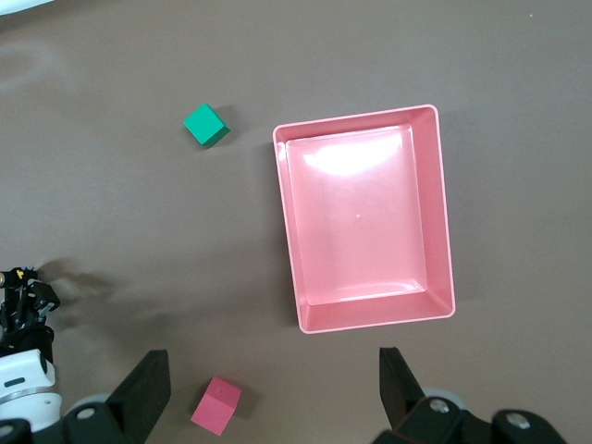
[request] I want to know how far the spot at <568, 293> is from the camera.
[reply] ~0.633 m
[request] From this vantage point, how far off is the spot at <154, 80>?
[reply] ~0.618 m
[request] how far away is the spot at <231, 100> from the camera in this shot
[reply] ~0.617 m
